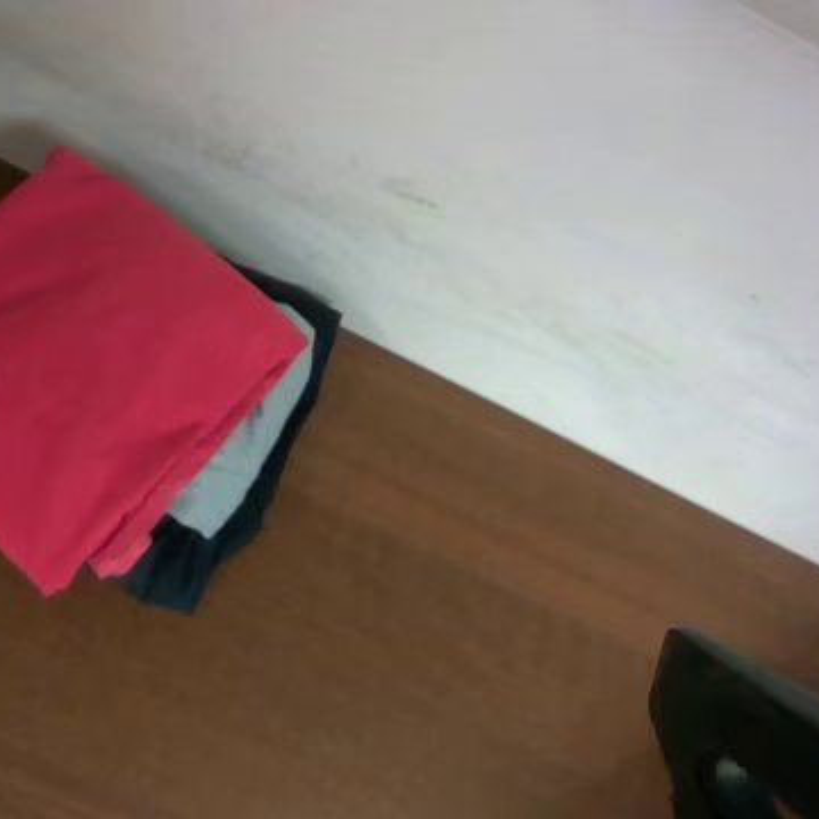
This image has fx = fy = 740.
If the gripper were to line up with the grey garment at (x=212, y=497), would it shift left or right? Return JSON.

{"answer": "left"}

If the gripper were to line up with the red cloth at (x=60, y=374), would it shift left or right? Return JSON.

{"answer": "left"}

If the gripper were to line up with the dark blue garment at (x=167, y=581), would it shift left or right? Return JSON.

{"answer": "left"}

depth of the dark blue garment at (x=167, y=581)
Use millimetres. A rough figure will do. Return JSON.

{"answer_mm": 488}

